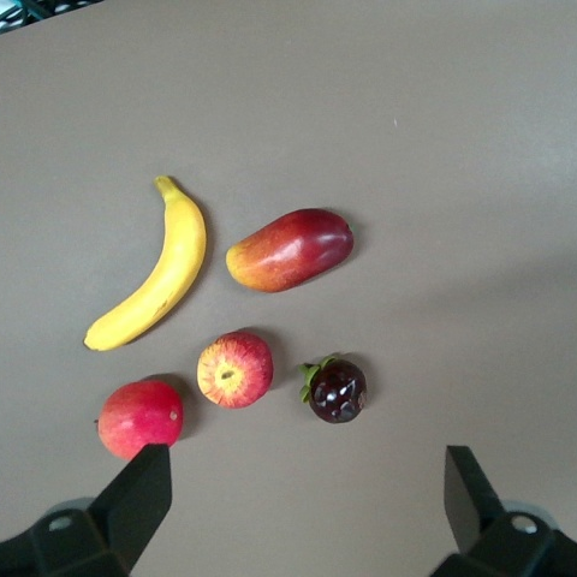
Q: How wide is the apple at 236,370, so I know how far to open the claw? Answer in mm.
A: Somewhere near 68 millimeters.
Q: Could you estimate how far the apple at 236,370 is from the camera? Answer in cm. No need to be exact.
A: The depth is 43 centimeters.
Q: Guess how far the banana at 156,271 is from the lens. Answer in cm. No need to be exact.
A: 45 centimeters or so.
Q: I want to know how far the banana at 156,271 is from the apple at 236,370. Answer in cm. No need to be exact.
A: Roughly 13 centimeters.
